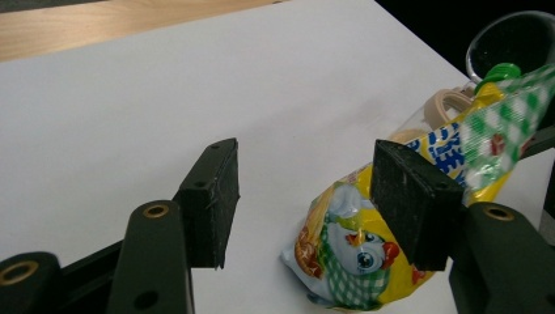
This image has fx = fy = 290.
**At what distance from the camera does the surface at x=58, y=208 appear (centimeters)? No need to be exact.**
20 centimeters

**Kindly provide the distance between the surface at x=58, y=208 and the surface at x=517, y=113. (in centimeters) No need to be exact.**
31 centimeters

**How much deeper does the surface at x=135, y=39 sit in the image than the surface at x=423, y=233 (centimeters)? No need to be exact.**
24 centimeters

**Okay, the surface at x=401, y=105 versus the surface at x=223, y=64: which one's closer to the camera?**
The surface at x=223, y=64

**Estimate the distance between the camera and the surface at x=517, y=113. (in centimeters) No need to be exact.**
17 centimeters

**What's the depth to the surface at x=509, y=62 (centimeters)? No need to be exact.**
30 centimeters

